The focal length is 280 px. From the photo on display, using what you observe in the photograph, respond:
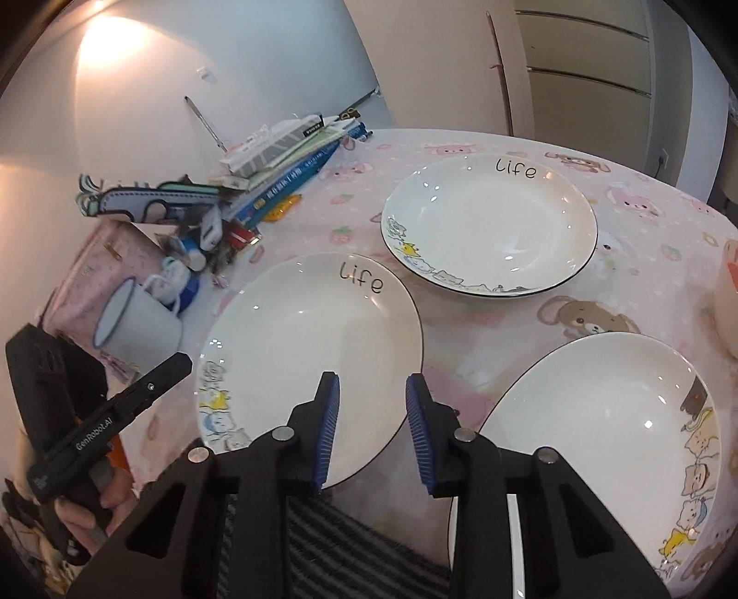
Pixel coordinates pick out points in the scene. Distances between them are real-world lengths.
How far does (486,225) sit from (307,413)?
0.24m

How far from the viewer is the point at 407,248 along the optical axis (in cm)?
24.7

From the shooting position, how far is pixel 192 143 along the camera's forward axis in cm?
157.5

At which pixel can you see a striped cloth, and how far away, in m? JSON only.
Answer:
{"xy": [332, 543], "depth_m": 0.123}

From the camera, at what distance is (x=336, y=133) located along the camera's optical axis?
1.373 ft

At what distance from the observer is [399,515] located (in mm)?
144

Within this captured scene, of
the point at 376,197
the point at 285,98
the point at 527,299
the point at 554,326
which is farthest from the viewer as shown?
the point at 285,98

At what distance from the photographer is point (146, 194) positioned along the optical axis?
28.7 cm

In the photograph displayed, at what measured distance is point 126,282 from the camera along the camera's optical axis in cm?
26.7

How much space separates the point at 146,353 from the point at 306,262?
0.23m

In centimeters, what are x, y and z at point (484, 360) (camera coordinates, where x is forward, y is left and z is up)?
(18.5, -8.2, -3.6)

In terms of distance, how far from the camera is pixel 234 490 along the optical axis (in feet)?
0.20

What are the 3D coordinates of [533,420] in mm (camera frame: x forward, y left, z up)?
(134, -96, -65)

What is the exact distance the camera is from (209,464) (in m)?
0.06

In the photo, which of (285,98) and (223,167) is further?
(285,98)

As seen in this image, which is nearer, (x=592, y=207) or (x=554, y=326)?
(x=554, y=326)

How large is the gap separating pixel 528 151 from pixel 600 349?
1.021 feet

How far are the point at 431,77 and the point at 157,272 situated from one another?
1.64 metres

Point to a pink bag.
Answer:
(87, 272)
